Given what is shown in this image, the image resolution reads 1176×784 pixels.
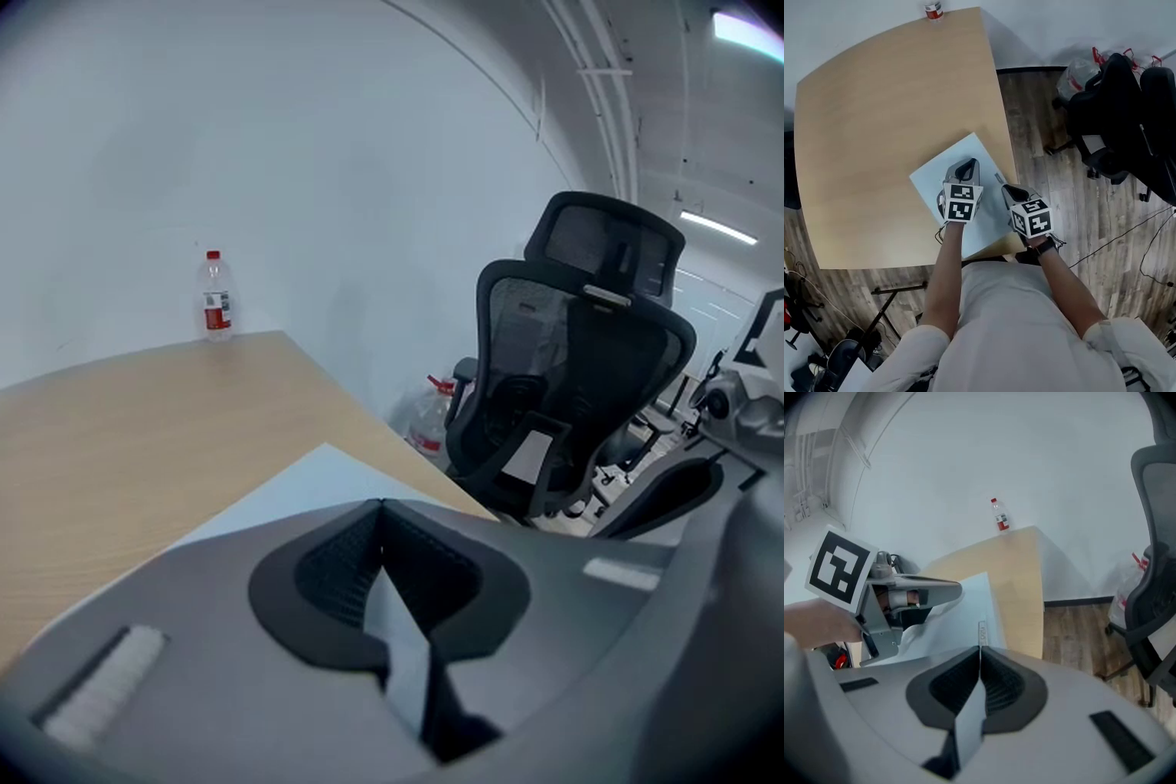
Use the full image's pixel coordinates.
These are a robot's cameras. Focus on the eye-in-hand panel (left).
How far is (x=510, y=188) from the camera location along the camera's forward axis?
0.999 metres

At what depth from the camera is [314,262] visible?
0.617 m

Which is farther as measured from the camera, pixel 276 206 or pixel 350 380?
pixel 350 380

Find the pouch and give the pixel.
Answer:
[281, 484]

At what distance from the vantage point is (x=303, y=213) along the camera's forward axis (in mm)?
527

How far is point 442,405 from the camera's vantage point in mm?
1052

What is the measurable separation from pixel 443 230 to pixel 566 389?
31.51 inches

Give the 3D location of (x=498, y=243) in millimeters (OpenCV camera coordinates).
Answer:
(620, -860, 1132)

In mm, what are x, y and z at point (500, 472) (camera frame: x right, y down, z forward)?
(338, 248, 657)

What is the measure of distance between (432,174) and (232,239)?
77.2 centimetres

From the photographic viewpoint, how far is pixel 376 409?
1.086m

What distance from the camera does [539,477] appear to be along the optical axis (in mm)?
571

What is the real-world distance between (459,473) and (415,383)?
1.815 ft

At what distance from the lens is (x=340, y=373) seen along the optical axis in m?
0.866

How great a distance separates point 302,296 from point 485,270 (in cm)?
51.8

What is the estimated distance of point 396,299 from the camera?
87.7cm

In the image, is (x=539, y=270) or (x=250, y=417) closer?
(x=250, y=417)

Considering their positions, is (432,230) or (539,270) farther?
(432,230)
